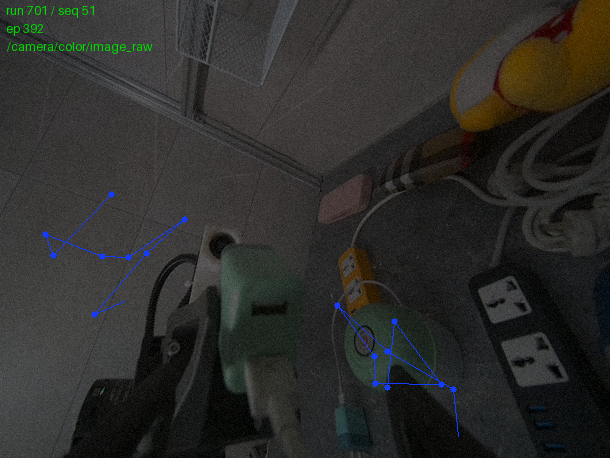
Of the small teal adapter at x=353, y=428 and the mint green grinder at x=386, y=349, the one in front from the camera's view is the mint green grinder.
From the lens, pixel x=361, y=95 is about 0.522 m away.
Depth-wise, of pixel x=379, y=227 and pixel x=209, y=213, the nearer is pixel x=379, y=227.
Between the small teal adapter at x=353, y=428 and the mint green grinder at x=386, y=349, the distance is 0.185 m.
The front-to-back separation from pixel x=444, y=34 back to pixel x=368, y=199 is 0.134 m.
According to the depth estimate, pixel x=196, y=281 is 0.183 m from the camera.
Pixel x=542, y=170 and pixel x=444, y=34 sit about 0.253 m from each other.
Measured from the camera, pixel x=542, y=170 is 0.262 m away.
